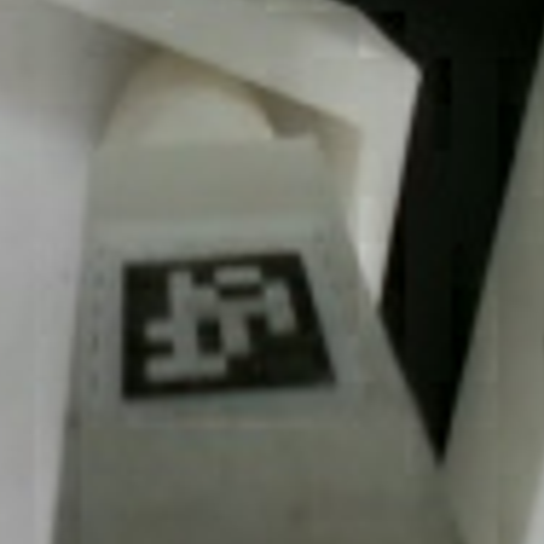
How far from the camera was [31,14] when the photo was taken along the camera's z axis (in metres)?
0.147

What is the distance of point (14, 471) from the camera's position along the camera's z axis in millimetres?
160

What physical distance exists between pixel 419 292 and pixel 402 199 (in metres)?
0.011

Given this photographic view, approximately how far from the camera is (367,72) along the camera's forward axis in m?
0.123

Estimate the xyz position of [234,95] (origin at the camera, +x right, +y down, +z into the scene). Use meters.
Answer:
(-0.005, -0.014, 0.126)

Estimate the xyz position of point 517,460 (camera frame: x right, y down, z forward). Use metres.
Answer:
(0.039, 0.017, 0.154)

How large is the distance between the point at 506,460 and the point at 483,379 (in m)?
0.013

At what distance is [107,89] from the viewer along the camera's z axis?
0.151 meters

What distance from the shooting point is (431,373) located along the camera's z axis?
0.565 ft

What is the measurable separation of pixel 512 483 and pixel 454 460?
21 mm

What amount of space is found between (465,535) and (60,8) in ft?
0.286

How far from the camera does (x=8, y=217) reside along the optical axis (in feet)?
0.501

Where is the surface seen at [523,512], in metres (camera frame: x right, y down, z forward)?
(0.039, 0.021, 0.150)

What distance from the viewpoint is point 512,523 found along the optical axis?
0.152 m

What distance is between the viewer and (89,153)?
0.153m

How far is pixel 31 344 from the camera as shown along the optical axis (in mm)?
157

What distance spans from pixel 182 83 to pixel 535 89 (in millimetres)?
71
